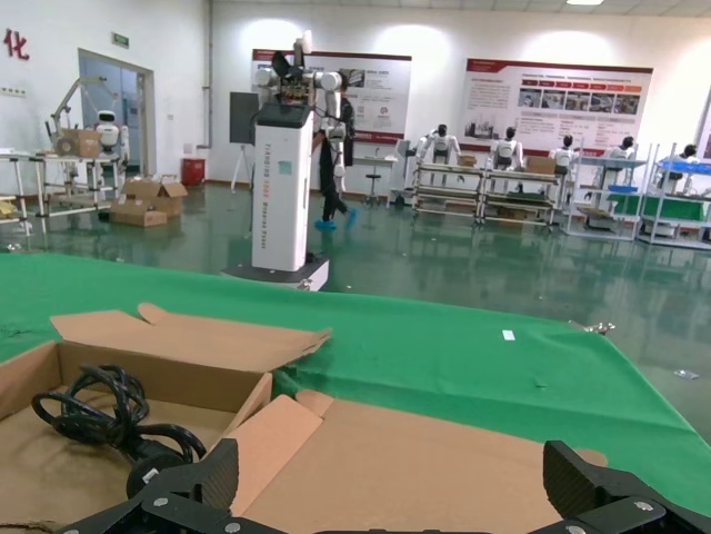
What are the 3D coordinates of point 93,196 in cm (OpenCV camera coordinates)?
(-303.7, -84.2, 496.2)

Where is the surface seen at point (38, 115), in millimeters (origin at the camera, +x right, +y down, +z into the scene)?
(-3624, -1750, 4878)

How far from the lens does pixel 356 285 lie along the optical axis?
3.346 metres

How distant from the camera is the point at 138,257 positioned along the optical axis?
3.603 m

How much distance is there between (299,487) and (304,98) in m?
2.569

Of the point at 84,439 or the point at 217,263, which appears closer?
the point at 84,439

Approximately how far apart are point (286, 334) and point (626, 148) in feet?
23.410

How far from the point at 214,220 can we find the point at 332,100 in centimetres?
288.2

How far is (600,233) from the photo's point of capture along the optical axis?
19.202ft

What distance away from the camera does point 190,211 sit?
5.413m

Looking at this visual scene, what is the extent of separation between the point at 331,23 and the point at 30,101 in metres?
4.106

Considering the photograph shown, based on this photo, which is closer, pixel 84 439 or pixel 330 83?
pixel 84 439

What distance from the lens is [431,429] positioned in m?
0.442

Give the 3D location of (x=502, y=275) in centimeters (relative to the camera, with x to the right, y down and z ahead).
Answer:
(129.4, 5.1, 389.0)

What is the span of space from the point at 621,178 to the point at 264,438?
698.4 cm

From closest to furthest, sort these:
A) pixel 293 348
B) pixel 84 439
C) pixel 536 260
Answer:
pixel 84 439 → pixel 293 348 → pixel 536 260

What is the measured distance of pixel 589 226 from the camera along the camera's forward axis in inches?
241.50

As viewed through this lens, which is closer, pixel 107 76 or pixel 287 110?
pixel 287 110

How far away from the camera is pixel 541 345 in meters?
0.675

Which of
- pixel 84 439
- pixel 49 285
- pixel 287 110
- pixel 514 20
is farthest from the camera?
pixel 514 20

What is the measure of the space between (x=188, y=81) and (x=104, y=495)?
7520 mm

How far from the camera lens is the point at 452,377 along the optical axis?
55.8cm

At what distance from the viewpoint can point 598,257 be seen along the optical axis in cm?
476.1
